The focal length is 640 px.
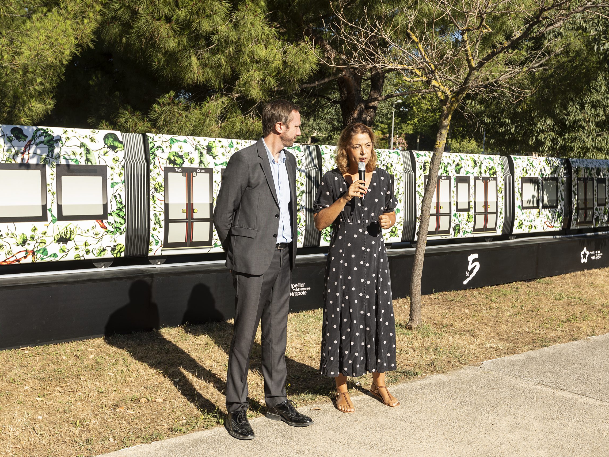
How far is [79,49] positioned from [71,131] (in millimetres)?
4148

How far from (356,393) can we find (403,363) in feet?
3.21

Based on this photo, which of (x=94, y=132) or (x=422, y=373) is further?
(x=94, y=132)

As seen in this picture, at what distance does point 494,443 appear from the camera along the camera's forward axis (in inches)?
143

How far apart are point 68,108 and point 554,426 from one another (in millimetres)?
11308

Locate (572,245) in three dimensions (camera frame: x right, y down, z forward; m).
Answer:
(4.48, 0.29, 10.53)

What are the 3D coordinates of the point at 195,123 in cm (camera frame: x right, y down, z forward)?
(-158, -153, 931)

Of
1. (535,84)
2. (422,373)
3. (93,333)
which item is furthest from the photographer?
(535,84)

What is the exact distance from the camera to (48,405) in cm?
433

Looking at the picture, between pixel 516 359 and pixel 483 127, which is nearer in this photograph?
pixel 516 359

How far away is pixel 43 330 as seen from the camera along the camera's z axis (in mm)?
5752

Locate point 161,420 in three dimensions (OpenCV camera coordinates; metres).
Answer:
(-0.89, 1.20, 4.02)

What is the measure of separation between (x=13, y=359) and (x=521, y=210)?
7.67 metres

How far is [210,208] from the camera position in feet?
23.0

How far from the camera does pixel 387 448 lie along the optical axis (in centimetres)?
355

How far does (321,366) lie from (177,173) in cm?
333

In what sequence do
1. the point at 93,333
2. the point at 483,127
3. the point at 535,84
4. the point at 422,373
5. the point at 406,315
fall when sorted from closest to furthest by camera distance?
the point at 422,373
the point at 93,333
the point at 406,315
the point at 535,84
the point at 483,127

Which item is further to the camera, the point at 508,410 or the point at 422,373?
the point at 422,373

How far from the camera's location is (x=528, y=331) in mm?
6665

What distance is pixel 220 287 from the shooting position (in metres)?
6.80

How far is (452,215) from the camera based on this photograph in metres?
9.18

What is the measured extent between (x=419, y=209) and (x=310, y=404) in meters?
5.03

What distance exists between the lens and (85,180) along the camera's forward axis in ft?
20.5
